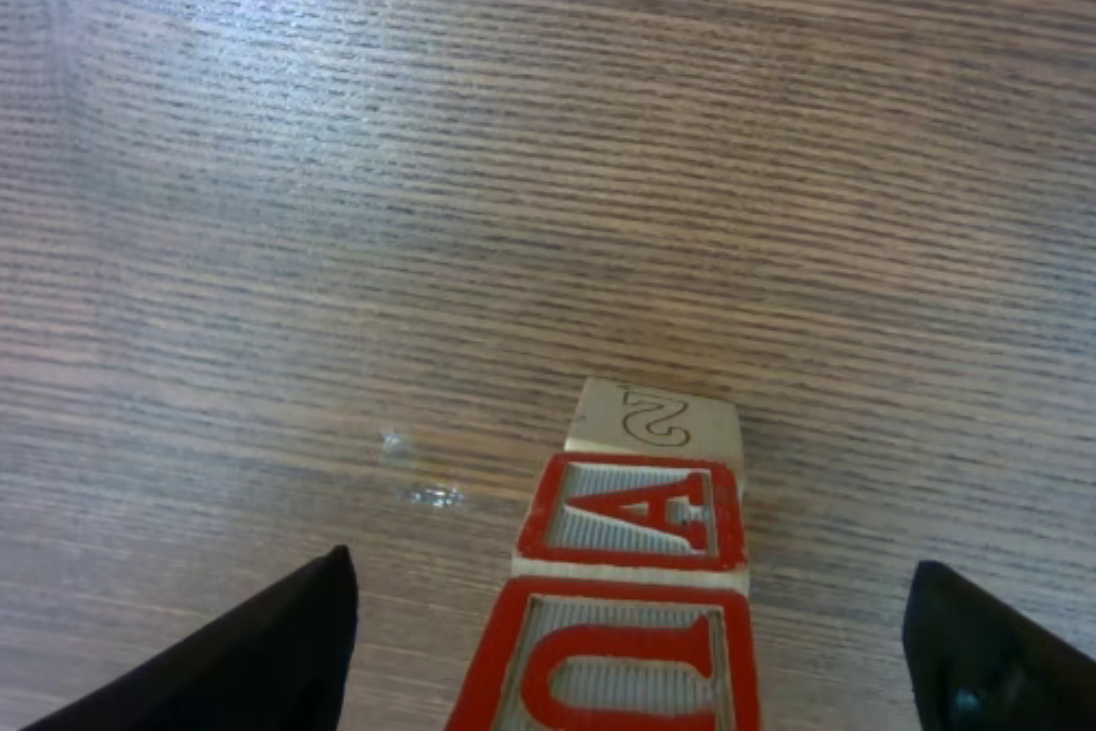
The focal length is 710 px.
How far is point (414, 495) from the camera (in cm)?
15.5
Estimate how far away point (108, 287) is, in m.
0.14
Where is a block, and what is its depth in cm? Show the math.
Pixel: (607, 655)
Edge pixels: (475, 654), (751, 654)
Apparent span = 751 - 475 = 276 px
Real span ≈ 3.0 cm
Depth = focal length × real span / apparent span = 710 × 3.0 / 276 = 7.7 cm
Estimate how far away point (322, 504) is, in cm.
15.7
